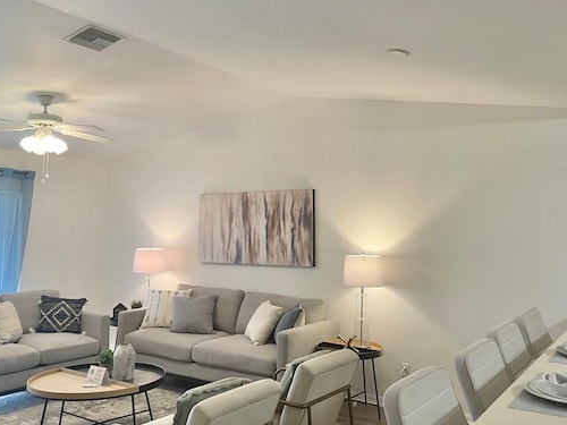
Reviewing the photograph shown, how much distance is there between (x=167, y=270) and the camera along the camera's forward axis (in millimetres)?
6411

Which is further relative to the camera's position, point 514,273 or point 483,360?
point 514,273

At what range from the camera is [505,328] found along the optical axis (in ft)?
8.73

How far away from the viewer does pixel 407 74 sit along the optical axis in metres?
3.43

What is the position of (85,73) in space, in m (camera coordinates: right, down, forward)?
(-1.53, -1.08, 4.27)

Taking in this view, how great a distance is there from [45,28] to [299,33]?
5.62 feet

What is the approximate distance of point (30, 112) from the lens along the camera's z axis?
16.9 ft

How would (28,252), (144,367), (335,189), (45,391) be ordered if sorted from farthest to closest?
(28,252) > (335,189) > (144,367) > (45,391)

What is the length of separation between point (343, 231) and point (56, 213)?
3.72 meters

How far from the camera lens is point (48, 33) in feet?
11.7

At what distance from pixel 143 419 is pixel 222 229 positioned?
223cm

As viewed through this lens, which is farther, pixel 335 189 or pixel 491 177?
pixel 335 189

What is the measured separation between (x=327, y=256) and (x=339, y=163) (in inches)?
35.0

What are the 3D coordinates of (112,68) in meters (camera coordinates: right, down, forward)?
(-1.30, -1.10, 4.22)

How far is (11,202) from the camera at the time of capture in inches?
247

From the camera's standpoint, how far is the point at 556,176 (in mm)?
4019

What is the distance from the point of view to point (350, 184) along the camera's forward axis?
5.10 metres

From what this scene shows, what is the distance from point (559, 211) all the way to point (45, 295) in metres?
4.76

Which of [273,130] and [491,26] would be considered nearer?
[491,26]

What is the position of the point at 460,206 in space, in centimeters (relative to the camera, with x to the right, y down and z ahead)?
(144, -5, 444)

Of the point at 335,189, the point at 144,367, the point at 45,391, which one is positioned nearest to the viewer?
the point at 45,391

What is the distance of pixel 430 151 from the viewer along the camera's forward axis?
4627 mm

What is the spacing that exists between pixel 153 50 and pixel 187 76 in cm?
64
